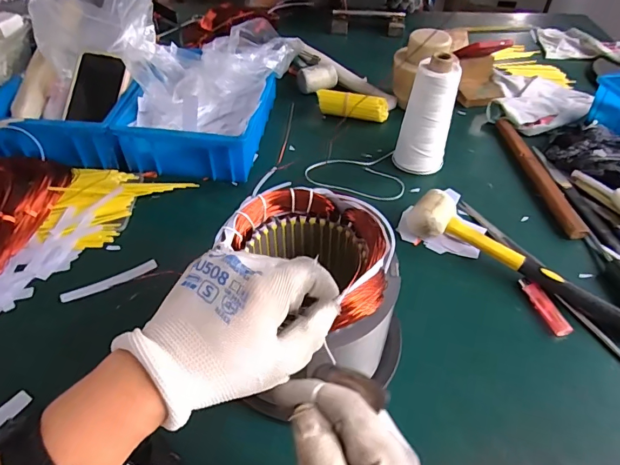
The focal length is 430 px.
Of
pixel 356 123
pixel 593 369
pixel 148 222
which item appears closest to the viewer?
pixel 593 369

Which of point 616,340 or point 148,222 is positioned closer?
point 616,340

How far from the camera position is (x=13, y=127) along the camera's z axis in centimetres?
61.1

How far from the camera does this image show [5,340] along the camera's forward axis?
18.67 inches

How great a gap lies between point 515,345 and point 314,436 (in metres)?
0.340

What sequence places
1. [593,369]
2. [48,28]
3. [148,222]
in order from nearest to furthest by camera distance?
[593,369], [148,222], [48,28]

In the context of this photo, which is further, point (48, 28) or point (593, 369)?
point (48, 28)

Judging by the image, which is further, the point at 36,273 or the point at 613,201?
the point at 613,201

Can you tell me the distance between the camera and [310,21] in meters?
1.103

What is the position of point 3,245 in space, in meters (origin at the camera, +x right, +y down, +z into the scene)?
(-0.374, 0.015, 0.528)

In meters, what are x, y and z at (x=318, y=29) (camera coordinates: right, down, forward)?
(0.021, -0.514, 1.095)

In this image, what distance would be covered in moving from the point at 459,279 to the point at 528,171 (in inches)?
10.11

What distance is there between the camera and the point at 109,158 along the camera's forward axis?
655mm

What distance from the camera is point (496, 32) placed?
112.4 cm

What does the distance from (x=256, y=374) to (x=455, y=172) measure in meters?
0.555

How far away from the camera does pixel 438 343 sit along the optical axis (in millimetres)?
503

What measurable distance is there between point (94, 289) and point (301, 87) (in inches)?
21.52

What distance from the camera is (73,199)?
1.966ft

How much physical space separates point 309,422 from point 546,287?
401 mm

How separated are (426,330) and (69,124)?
571 mm

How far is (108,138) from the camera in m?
0.625

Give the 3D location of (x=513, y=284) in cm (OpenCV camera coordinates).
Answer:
(25.0, 6.3, 53.1)

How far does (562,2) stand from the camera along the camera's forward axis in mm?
2165
